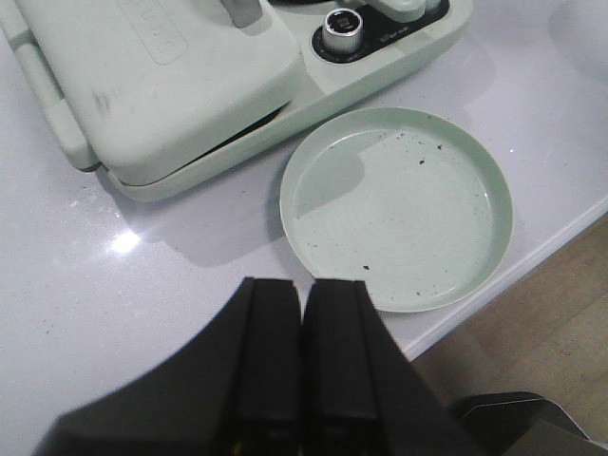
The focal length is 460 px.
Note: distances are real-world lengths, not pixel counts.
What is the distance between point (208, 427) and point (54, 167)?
417 mm

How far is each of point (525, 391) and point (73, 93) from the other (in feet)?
3.420

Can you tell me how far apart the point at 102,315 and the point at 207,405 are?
325 millimetres

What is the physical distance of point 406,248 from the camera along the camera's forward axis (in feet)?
1.215

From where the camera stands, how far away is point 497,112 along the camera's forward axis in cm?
43.6

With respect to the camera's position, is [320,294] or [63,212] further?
[63,212]

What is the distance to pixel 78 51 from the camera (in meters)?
0.339

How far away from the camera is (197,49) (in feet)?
1.080

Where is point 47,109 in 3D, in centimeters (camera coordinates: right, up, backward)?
(-18.6, 7.0, -34.0)

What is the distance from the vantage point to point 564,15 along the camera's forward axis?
489mm

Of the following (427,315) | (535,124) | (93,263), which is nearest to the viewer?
(427,315)

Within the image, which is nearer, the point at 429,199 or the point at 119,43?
the point at 119,43

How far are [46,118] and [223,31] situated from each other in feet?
0.470

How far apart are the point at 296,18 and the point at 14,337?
34.1 centimetres

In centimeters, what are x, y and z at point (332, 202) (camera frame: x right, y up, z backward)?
(2.4, 0.3, -39.0)

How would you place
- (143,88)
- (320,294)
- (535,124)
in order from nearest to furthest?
1. (320,294)
2. (143,88)
3. (535,124)

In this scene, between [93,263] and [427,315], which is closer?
[427,315]

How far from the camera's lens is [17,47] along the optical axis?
1.223 feet

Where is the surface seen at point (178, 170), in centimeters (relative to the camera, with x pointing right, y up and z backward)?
(-9.2, 2.6, -33.9)

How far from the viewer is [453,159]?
0.408 m

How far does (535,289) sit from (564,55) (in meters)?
0.800

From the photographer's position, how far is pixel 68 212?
0.395 m

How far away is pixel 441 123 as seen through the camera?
16.08 inches
